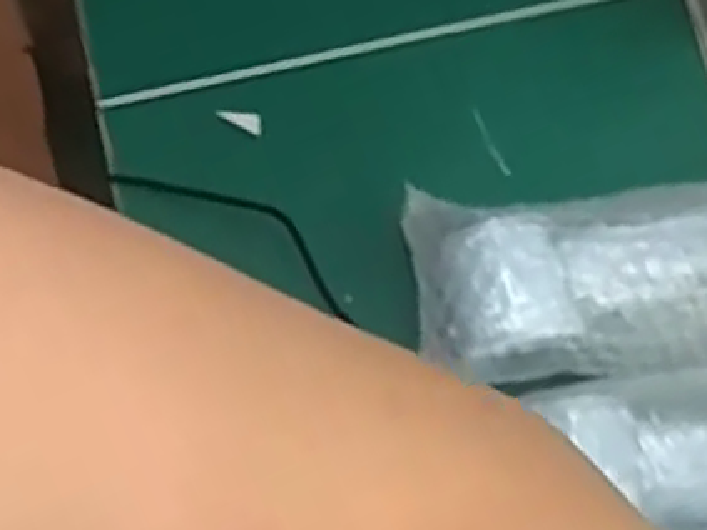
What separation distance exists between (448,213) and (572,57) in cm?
14.3

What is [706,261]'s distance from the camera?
0.501 metres

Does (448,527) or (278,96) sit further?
(278,96)

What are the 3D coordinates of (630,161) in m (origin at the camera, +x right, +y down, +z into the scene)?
(0.156, -0.059, 0.642)

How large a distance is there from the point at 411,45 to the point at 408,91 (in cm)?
2.9

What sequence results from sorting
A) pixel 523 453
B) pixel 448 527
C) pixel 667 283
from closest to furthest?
pixel 448 527, pixel 523 453, pixel 667 283

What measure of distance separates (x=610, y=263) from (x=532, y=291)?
0.121ft

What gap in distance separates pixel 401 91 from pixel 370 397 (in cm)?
42.4

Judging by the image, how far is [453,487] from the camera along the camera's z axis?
0.675 ft

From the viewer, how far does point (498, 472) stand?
21.4cm

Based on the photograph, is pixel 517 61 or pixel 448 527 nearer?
pixel 448 527

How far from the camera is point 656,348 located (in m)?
0.496

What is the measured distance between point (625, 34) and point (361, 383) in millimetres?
438

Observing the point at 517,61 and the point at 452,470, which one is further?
the point at 517,61

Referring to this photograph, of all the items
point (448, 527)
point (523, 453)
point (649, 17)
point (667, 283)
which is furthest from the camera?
point (649, 17)

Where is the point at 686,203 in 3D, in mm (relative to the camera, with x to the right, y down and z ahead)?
(151, -29, 517)

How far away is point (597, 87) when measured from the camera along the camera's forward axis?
2.024ft

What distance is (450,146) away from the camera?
25.04 inches

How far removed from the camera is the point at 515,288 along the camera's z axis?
0.491 m

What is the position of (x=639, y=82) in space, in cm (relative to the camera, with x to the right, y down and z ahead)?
(15.3, -9.8, 61.3)

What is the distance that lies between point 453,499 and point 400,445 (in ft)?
0.045

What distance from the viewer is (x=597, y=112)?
0.626m

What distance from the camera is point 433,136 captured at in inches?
24.86
